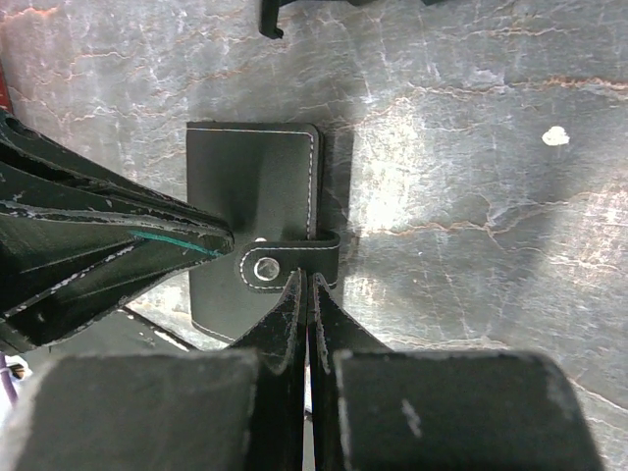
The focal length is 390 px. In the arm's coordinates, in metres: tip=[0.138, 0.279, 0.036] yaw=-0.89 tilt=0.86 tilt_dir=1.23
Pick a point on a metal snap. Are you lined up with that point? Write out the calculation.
Metal snap: pixel (263, 267)
Going straight down, the gripper lands at: (338, 266)
Gap right in the image: about -0.014 m
Gap up in the image: about 0.006 m
Image right, in the arm's axes = (cos(yaw), sin(yaw)) = (cos(-0.89), sin(-0.89)) = (0.629, -0.777)
Image up, in the arm's axes = (-sin(yaw), cos(yaw)) = (0.777, 0.629)
Move = gap right * image right + gap up * image up = -0.014 * (0.629, -0.777) + 0.006 * (0.777, 0.629) = (-0.004, 0.015) m
Goal = tip + move = (0.138, 0.279) + (-0.004, 0.015) = (0.134, 0.294) m
Length of the move = sqrt((-0.004)^2 + 0.015^2) = 0.016 m
Lined up (within 0.02 m)? 0.016 < 0.02, so yes
